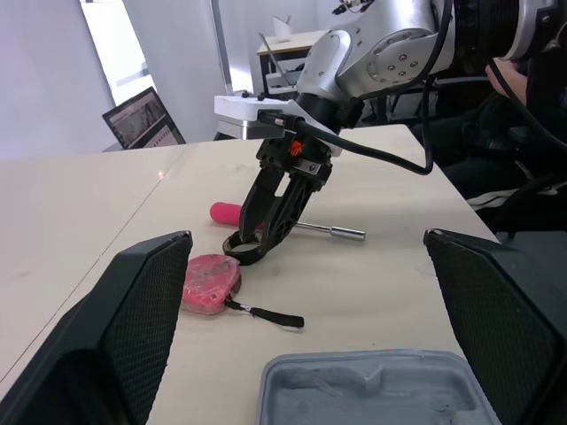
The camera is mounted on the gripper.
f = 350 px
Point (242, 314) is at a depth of 284 mm.
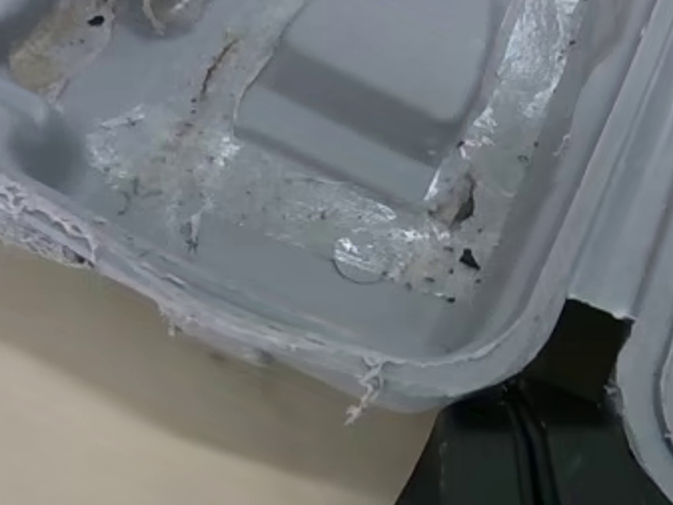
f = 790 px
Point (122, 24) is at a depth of 111 mm.
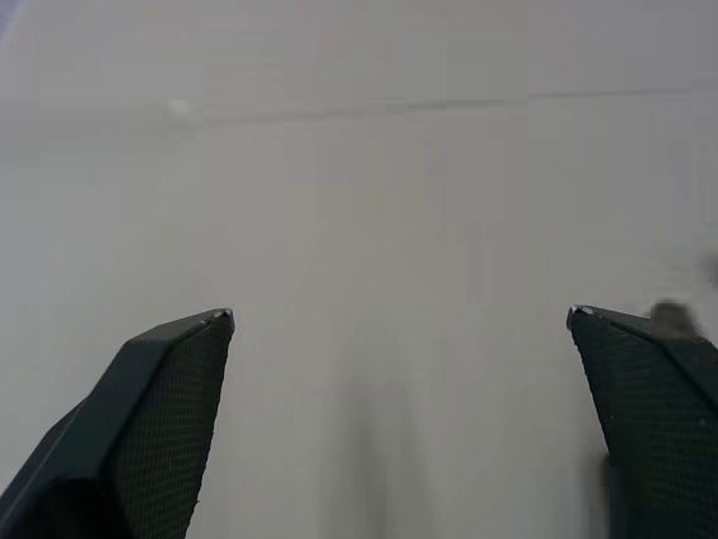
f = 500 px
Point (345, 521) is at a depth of 156 mm.
